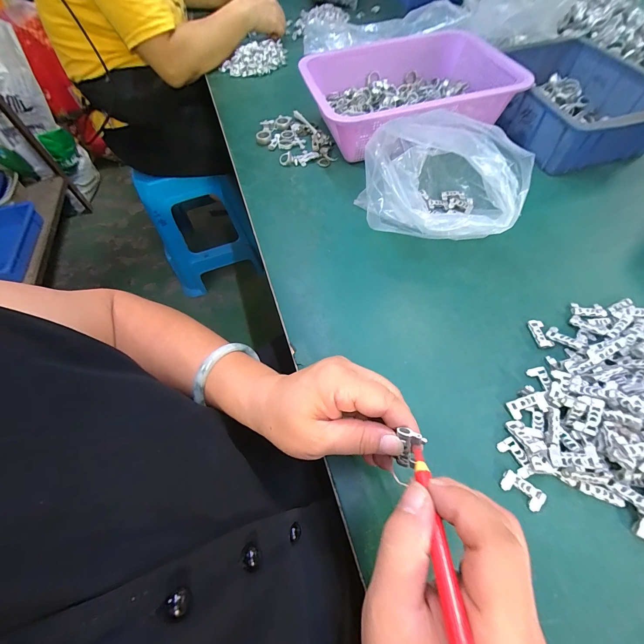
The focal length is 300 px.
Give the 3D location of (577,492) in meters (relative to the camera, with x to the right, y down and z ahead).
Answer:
(0.202, 0.135, 0.240)

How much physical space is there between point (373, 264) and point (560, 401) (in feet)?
0.75

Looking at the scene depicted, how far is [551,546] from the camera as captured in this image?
227 millimetres

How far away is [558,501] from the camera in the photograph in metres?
0.24

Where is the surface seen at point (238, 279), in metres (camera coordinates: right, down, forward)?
(-0.341, -0.174, 1.249)

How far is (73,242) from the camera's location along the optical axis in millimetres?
1516

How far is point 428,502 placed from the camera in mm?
146

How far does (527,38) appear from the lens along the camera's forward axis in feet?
1.64

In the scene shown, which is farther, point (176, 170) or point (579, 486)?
point (176, 170)

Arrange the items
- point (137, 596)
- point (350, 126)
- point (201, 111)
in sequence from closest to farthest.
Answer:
1. point (137, 596)
2. point (350, 126)
3. point (201, 111)

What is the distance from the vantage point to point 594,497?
0.778 ft

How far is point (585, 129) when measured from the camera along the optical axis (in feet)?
1.26

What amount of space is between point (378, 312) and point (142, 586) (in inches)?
11.11

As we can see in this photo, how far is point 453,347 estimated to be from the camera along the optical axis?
31.4 cm

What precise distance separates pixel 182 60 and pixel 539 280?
0.78 metres

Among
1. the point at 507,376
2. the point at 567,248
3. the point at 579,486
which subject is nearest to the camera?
the point at 579,486

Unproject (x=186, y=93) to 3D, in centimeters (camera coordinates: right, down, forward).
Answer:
(-31.3, -52.8, 70.3)

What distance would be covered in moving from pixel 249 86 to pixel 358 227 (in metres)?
0.47

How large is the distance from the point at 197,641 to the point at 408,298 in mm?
310

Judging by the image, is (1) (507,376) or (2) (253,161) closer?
(1) (507,376)

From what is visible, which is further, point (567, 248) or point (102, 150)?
point (102, 150)

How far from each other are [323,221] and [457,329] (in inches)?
8.76

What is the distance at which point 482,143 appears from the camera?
33.4 cm
